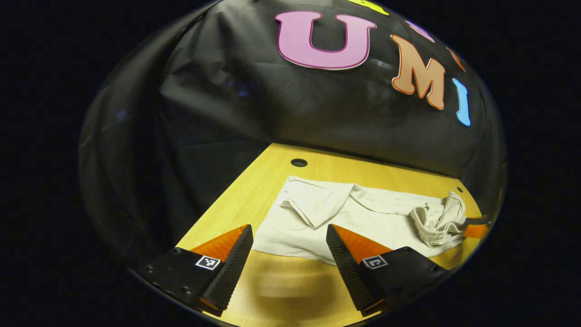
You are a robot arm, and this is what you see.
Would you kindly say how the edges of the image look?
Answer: Dark, with a rounded fisheye border
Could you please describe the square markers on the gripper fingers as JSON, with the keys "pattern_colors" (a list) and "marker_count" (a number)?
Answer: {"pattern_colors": ["black", "white"], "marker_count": 2}
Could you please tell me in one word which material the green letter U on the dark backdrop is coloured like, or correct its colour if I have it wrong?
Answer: Pink
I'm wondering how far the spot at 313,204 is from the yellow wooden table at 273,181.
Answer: 5.5 inches
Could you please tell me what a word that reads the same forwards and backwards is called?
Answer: A palindrome
